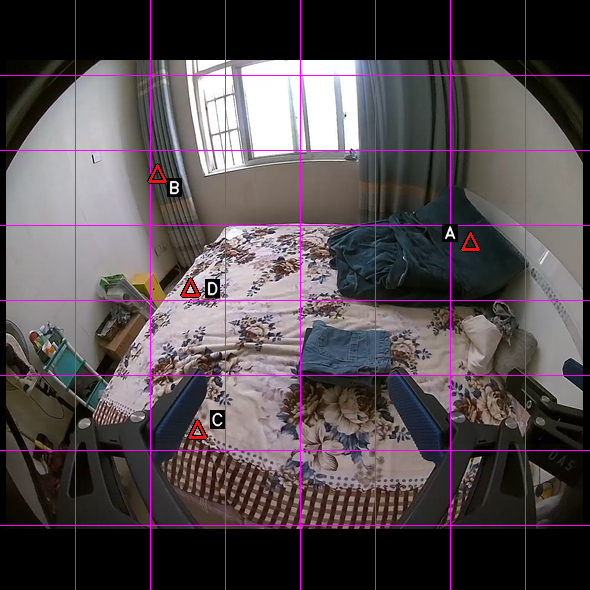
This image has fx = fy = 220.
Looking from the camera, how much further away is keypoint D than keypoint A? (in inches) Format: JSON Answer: {"result_in": 15.8}
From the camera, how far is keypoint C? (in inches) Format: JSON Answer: {"result_in": 24.4}
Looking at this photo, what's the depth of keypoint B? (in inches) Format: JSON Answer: {"result_in": 65.3}
